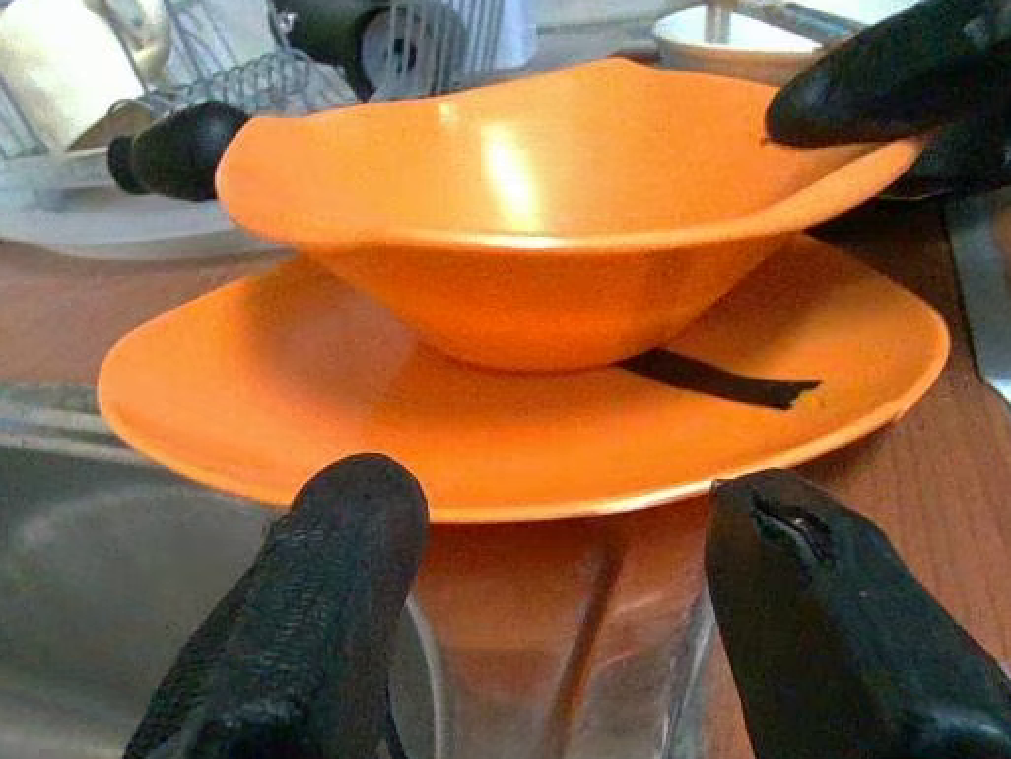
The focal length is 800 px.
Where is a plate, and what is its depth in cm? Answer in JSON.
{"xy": [521, 414], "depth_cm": 21.1}
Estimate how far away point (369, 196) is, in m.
0.268
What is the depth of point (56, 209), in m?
0.400
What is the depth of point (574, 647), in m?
0.158
